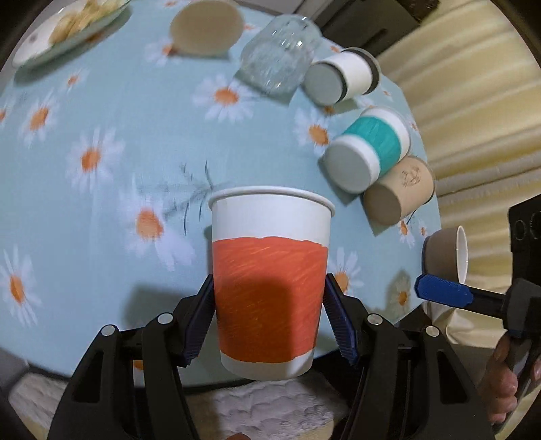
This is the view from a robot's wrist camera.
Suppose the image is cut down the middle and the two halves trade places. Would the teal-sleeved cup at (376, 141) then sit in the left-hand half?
Yes
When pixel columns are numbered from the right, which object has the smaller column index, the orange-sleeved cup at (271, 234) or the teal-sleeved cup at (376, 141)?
The teal-sleeved cup
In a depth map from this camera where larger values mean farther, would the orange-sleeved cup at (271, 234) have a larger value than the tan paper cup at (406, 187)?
No
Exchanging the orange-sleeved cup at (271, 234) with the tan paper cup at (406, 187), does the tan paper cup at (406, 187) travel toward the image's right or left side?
Left
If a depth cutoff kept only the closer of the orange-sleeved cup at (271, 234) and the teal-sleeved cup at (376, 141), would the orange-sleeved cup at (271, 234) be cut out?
No
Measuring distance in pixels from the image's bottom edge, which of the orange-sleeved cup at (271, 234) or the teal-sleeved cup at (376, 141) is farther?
The teal-sleeved cup
